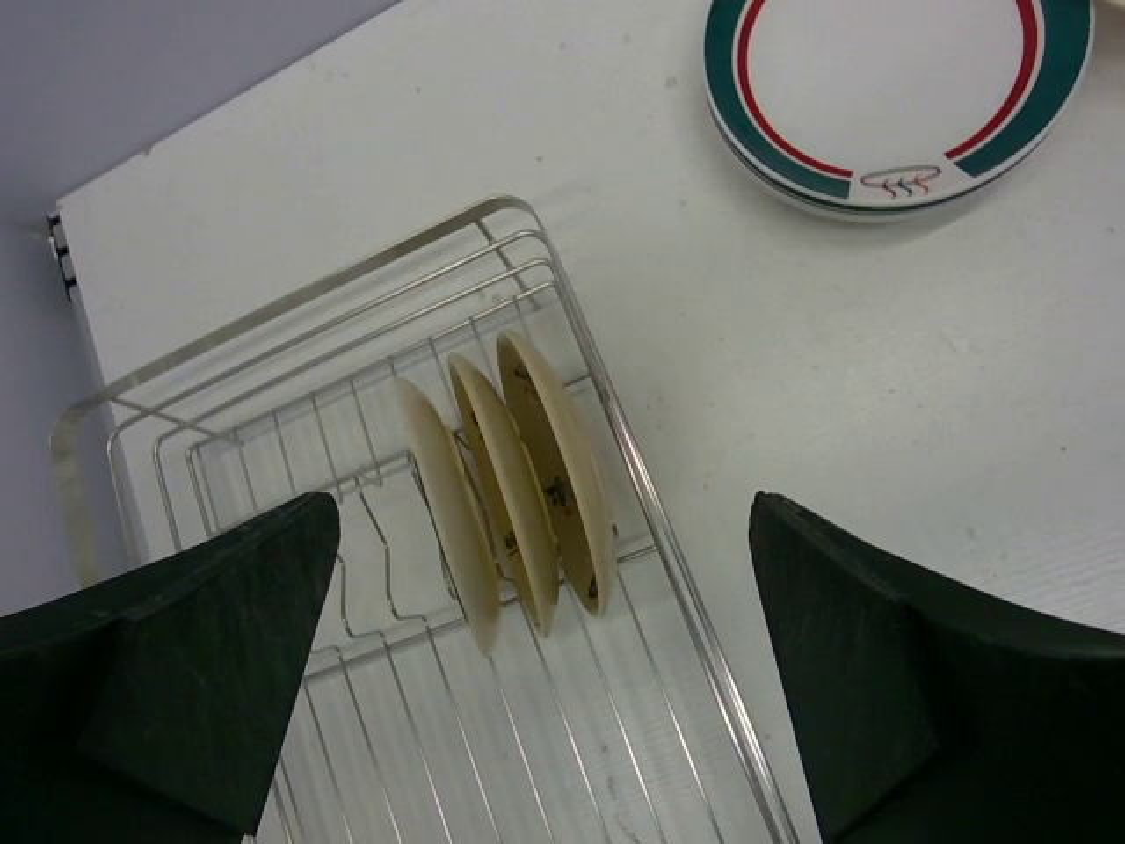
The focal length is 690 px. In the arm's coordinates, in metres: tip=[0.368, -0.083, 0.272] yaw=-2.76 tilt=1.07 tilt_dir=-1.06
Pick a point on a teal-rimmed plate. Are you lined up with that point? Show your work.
Teal-rimmed plate: at (878, 87)
Spot straight below the gripper: (660, 532)
Offset right in the image ≈ 0.135 m
Offset up in the image ≈ 0.251 m
Image right, in the arm's axes = (cos(yaw), sin(yaw)) = (cos(-2.76), sin(-2.76)) = (-0.928, -0.372)
Image up, in the arm's axes = (-sin(yaw), cos(yaw)) = (0.372, -0.928)
Move = offset right * image right + offset up * image up = 0.135 * (-0.928, -0.372) + 0.251 * (0.372, -0.928) = (-0.032, -0.283) m
Goal = tip + move = (0.368, -0.083) + (-0.032, -0.283) = (0.336, -0.366) m
Length of the move = sqrt((-0.032)^2 + (-0.283)^2) = 0.285 m
Lined up (within 0.02 m)? 0.285 >= 0.02, so no
